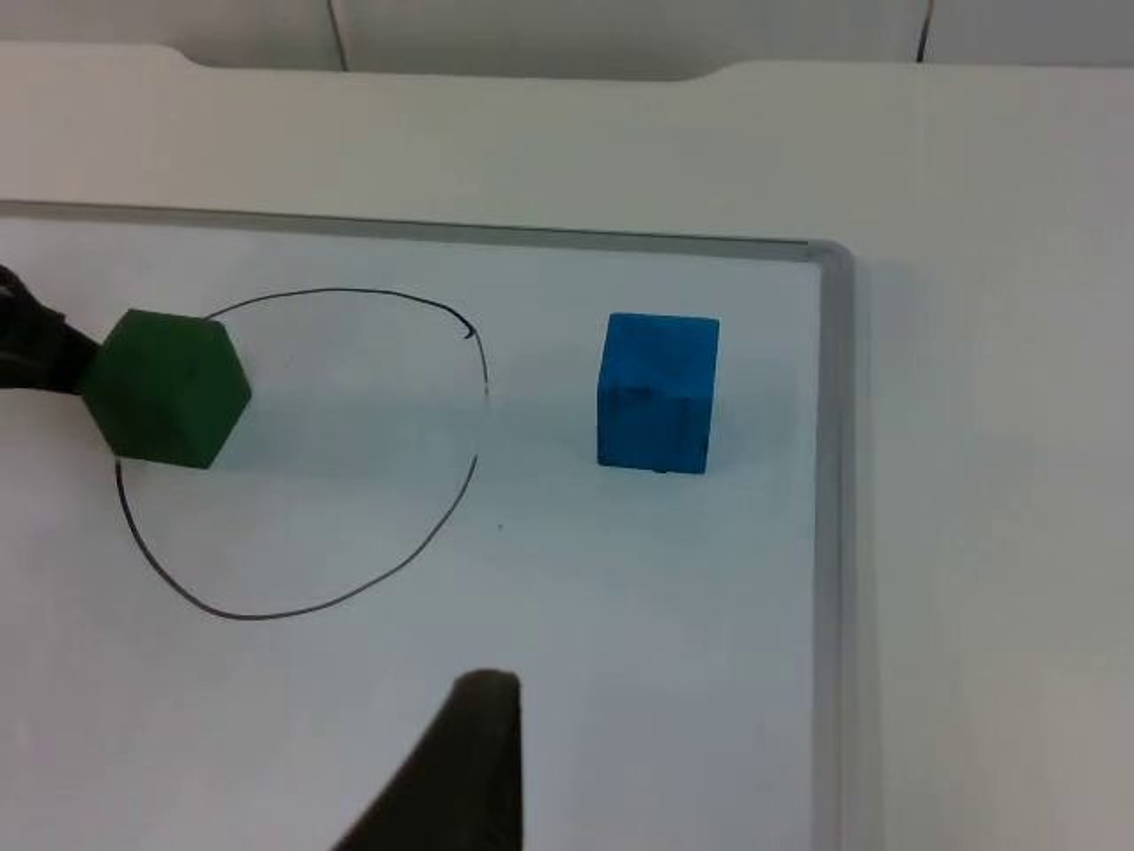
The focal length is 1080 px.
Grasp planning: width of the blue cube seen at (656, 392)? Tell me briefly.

Just about 1.9 inches.

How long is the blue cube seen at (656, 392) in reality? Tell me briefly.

Best guess, 2.7 inches.

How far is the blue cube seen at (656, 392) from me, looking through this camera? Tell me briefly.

Close to 17.4 inches.

